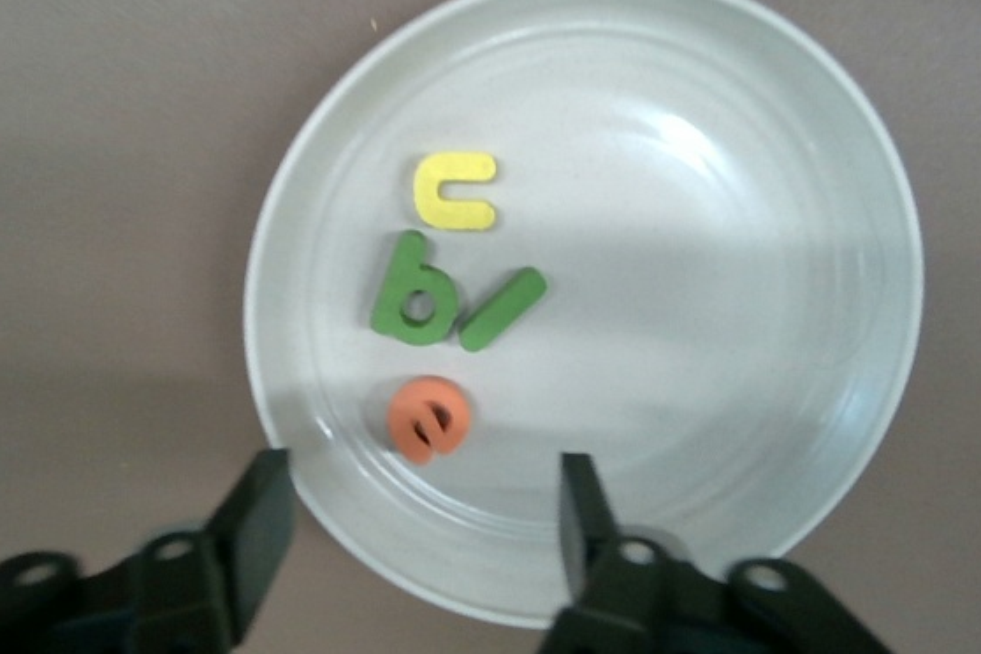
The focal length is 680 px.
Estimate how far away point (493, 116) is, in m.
0.205
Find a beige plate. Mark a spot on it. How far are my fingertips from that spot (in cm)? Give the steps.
Where the fingertips would meet: pixel (429, 486), depth: about 16.4 cm
Beige plate: pixel (698, 271), depth: about 22.0 cm
Forward = object depth - fingertip depth = 22.0 - 16.4 = 5.6 cm
Right of the fingertips: about 8.4 cm
Down from the fingertips: about -4.9 cm
Total distance = sqrt(forward^2 + right^2 + down^2) = sqrt(5.6^2 + 8.4^2 + (-4.9)^2) = 11.2 cm
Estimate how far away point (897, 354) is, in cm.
21.2
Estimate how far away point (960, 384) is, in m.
0.238
